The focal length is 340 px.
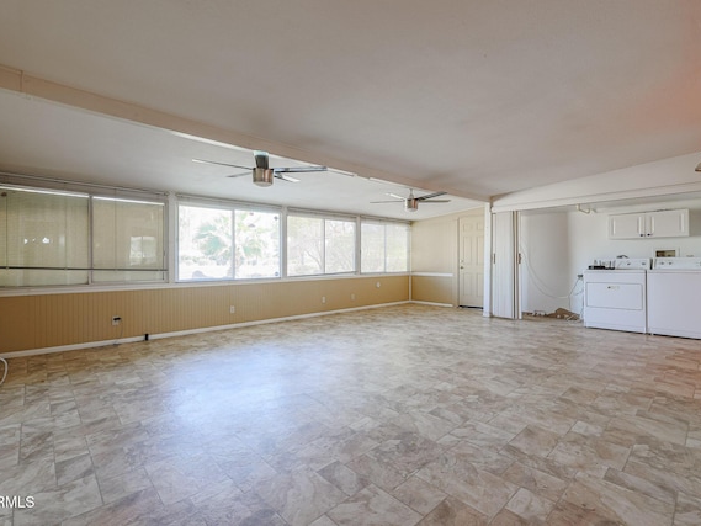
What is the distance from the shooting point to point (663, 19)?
2165 millimetres

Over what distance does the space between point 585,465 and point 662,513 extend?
1.33 ft

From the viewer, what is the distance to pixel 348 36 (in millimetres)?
2083

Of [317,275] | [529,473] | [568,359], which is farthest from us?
[317,275]

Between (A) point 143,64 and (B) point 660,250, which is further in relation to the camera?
(B) point 660,250

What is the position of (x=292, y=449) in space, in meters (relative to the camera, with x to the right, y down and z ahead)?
(-0.39, 1.23, 2.27)

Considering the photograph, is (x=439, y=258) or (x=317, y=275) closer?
(x=317, y=275)

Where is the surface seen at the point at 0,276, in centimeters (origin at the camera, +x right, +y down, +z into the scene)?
(-453, 18, 430)

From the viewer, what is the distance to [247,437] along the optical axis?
7.90ft

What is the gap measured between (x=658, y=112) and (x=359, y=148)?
3027 millimetres

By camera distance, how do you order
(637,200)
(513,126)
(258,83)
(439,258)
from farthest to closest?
1. (439,258)
2. (637,200)
3. (513,126)
4. (258,83)

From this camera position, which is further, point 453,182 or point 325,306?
point 325,306

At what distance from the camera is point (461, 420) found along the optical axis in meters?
2.69

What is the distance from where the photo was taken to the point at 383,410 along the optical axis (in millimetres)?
2856

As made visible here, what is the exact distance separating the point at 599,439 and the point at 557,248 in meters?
6.03

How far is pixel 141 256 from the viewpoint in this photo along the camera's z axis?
212 inches

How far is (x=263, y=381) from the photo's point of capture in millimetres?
3550

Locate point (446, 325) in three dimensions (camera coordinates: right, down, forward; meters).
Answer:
(1.80, 1.19, 6.55)

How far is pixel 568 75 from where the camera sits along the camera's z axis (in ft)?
8.87

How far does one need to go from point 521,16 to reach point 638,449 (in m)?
2.81

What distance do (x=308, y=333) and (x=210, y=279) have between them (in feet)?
6.68

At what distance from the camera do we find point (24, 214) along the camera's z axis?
442cm

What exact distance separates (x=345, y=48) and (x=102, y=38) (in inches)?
56.6
